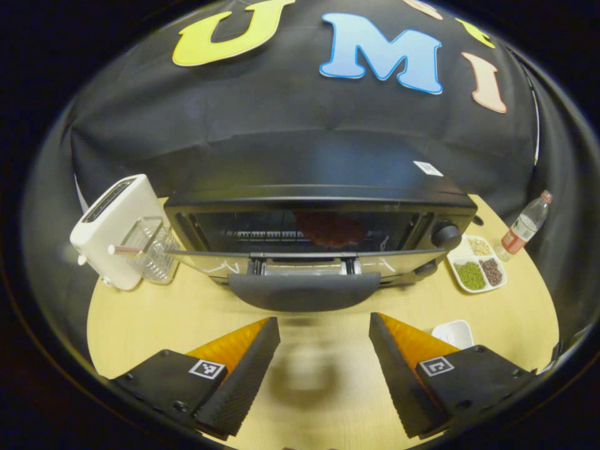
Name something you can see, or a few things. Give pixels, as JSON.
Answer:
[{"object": "clear cup", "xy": [154, 250]}, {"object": "black electric oven", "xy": [319, 188]}, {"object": "white toaster", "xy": [110, 229]}, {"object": "bottle", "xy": [524, 225]}, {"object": "wide dark handle", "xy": [304, 290]}, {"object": "small white tray", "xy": [454, 332]}]

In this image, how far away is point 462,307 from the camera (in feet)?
0.729

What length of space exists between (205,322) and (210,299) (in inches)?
1.74

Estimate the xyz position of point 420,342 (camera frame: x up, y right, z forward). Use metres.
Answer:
(-0.077, 0.067, 0.080)

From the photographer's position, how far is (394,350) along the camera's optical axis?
78 millimetres

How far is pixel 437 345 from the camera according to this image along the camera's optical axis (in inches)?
2.81

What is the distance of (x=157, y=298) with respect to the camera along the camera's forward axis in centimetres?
27.3

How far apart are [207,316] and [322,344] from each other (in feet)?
0.575

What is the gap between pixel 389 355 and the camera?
0.079 metres

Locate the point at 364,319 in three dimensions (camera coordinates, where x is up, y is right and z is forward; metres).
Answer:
(-0.151, 0.087, 0.240)

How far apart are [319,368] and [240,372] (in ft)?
0.606

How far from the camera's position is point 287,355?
20.9 cm

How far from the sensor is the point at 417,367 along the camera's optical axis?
0.056 meters

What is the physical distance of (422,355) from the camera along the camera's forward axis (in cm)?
6.6
